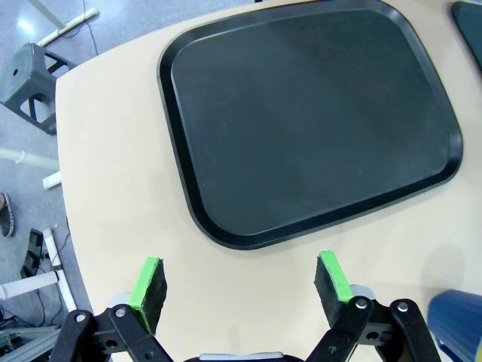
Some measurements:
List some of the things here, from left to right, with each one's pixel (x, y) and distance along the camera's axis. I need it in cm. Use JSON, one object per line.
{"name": "shoe", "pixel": [7, 222], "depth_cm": 116.7}
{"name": "gray plastic stool", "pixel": [28, 76], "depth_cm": 86.6}
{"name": "black tray", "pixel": [285, 122], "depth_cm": 28.4}

